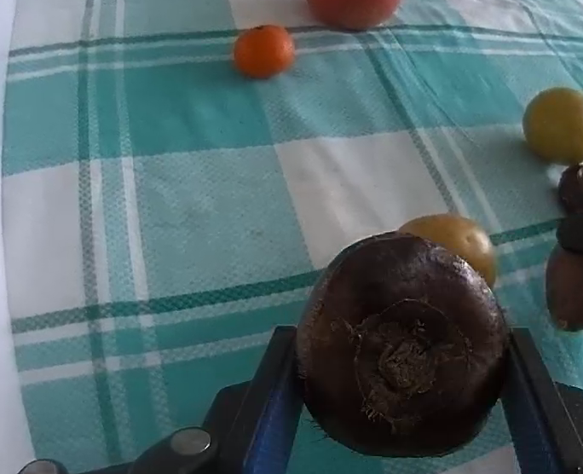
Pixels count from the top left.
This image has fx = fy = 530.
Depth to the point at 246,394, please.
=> 10 centimetres
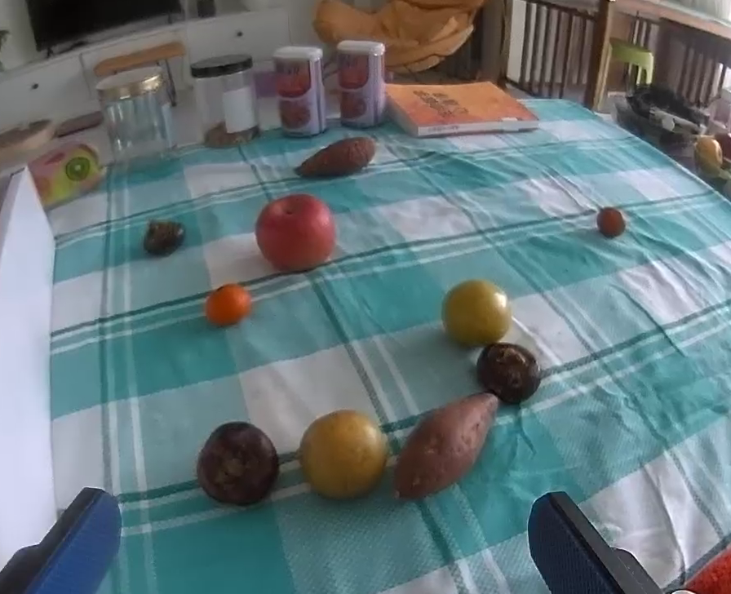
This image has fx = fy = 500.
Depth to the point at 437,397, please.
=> 33 centimetres
